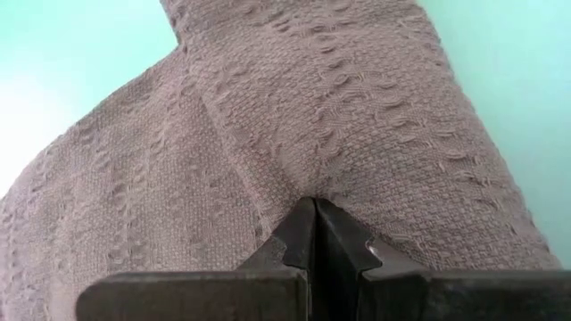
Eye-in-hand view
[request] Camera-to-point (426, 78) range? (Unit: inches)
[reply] 4.0in
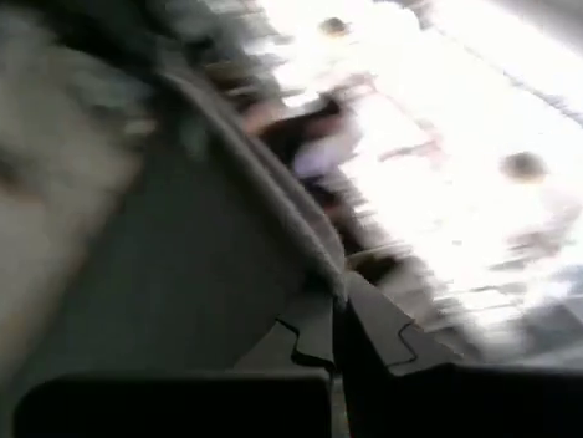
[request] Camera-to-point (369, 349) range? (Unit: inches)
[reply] 2.7in
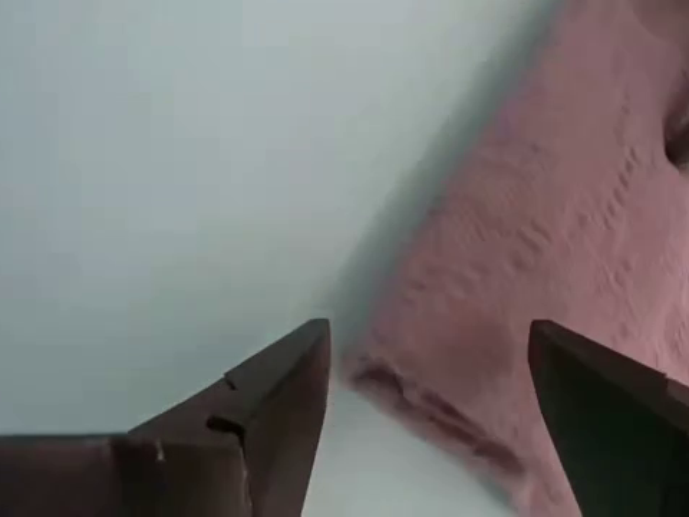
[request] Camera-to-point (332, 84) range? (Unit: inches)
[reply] 6.6in
